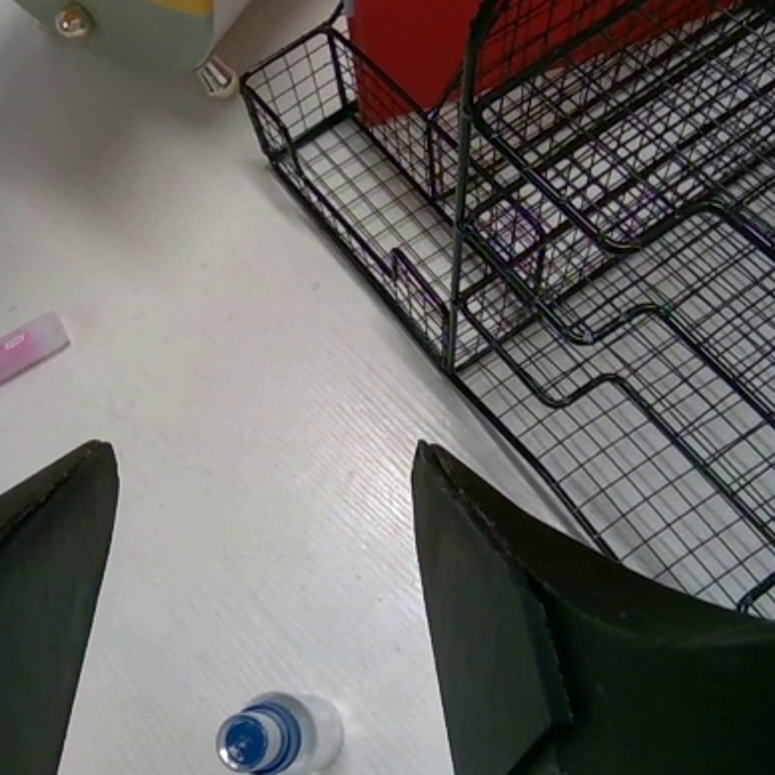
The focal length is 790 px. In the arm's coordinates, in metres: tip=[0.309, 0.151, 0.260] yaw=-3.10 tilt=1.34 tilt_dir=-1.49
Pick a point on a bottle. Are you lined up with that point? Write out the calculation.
Bottle: at (284, 738)
Going straight down, the gripper lands at: (369, 638)
Offset right in the picture ≈ -0.021 m
Offset up in the picture ≈ -0.045 m
Picture right, in the arm's axes = (cos(yaw), sin(yaw)) = (cos(-3.10), sin(-3.10)) = (-0.999, -0.042)
Picture up, in the arm's axes = (-sin(yaw), cos(yaw)) = (0.042, -0.999)
Move = offset right · picture right + offset up · picture up = -0.021 · (-0.999, -0.042) + (-0.045) · (0.042, -0.999) = (0.019, 0.046) m
Goal = tip + move = (0.309, 0.151) + (0.019, 0.046) = (0.328, 0.197) m
Distance to move = √(0.019² + 0.046²) = 0.050 m
Lined up (within 0.02 m)? 0.050 ≥ 0.02, so no
